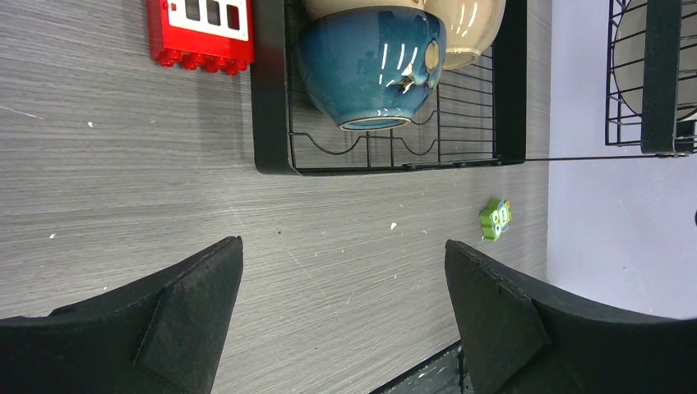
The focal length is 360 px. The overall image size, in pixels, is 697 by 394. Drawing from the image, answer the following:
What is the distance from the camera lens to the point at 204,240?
27.7 cm

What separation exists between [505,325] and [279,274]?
0.843ft

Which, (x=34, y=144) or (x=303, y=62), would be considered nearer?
(x=34, y=144)

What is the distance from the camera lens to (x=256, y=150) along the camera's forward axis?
277 mm

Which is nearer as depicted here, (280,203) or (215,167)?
(215,167)

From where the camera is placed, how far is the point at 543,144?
0.740 meters

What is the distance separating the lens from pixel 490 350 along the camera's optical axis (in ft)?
0.326

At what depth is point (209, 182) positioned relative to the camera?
27.8cm

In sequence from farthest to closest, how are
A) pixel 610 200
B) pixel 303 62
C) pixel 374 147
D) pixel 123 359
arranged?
pixel 610 200, pixel 374 147, pixel 303 62, pixel 123 359

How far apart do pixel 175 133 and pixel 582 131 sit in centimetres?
77.9

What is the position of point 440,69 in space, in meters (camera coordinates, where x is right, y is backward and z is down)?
(0.069, -0.266, -0.098)

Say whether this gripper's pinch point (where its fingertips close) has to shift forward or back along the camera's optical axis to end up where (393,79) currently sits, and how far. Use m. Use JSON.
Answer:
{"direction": "forward", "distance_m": 0.093}

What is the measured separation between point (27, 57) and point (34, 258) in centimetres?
11.8

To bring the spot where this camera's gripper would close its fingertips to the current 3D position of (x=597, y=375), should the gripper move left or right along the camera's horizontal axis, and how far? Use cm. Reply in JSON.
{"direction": "right", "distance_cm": 4.4}

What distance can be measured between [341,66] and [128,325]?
0.701ft

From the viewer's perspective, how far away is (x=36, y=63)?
0.207 m

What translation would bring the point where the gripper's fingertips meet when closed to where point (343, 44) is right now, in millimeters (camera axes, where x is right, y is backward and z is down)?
(-1, -92, -123)

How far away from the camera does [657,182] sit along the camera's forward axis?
2.143ft

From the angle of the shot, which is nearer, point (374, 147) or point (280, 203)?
point (280, 203)

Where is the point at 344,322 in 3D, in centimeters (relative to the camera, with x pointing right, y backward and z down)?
(-0.4, -38.0, 13.3)

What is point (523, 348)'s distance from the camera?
8.1 centimetres

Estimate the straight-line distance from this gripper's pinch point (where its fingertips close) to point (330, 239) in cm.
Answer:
21.5

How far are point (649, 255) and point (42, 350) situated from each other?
34.64 inches

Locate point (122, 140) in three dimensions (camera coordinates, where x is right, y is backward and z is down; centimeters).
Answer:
(-15.2, -23.7, -4.0)

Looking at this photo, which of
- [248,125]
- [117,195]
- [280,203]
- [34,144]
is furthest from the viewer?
[280,203]

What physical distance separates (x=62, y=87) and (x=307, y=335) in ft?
0.908

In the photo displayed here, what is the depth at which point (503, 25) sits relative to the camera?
518 mm
